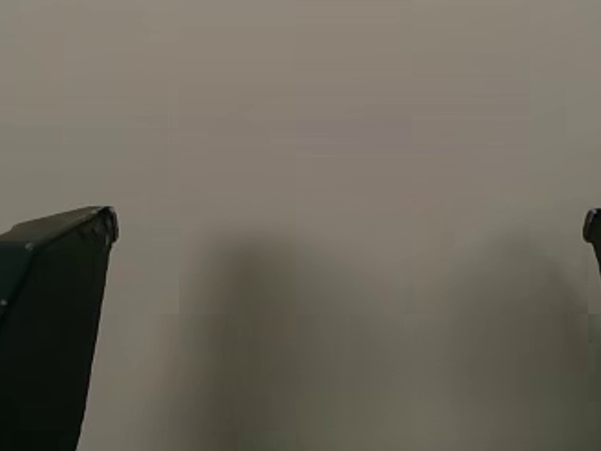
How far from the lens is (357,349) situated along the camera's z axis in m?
0.111

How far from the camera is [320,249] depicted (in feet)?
0.395

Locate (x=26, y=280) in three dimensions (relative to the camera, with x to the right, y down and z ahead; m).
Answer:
(-0.027, 0.005, 0.071)

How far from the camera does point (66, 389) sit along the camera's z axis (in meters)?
0.082

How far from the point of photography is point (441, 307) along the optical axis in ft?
0.360

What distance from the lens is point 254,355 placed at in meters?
0.114

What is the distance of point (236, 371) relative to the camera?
11.3cm

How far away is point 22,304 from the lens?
70mm

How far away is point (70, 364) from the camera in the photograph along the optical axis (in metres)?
0.083

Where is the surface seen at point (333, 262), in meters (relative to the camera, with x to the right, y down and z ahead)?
(0.005, 0.006, 0.119)

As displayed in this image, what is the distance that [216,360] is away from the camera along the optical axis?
0.376ft
